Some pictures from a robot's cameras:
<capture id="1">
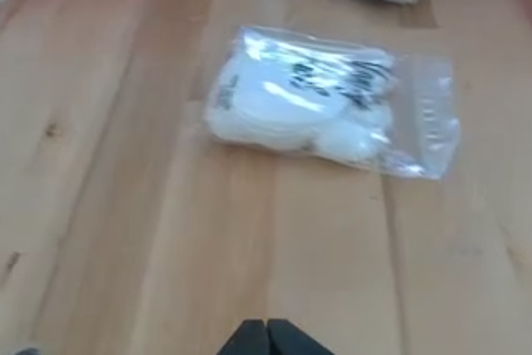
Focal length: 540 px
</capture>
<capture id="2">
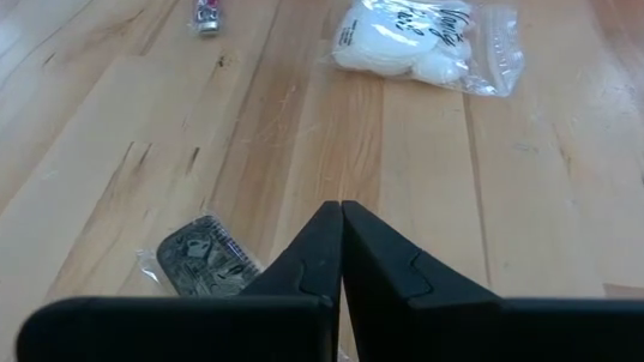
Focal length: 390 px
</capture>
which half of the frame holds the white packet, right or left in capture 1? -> right
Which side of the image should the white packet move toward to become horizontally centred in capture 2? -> left
